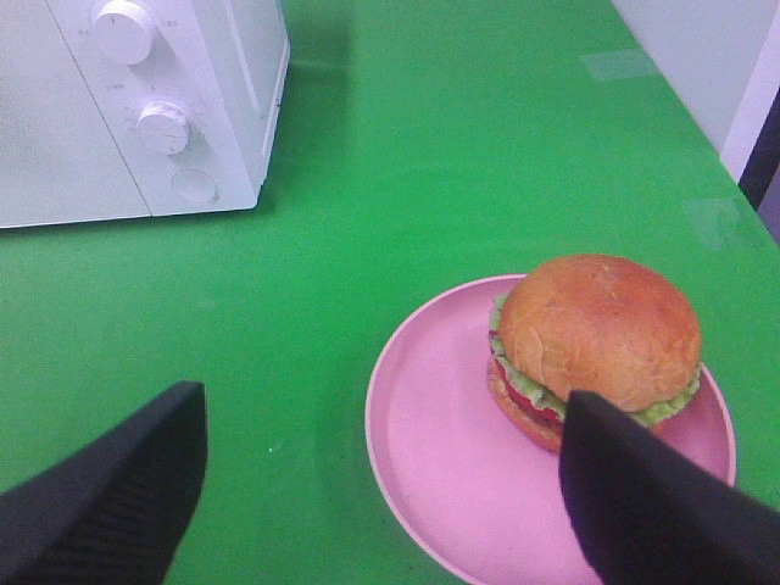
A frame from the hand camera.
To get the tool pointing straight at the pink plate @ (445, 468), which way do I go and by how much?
right 1.5 in / down 6.8 in

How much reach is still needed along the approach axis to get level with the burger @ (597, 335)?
approx. 6.5 in

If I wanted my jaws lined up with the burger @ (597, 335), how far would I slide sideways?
right 4.1 in

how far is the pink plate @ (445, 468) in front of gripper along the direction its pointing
approx. 8.0 in

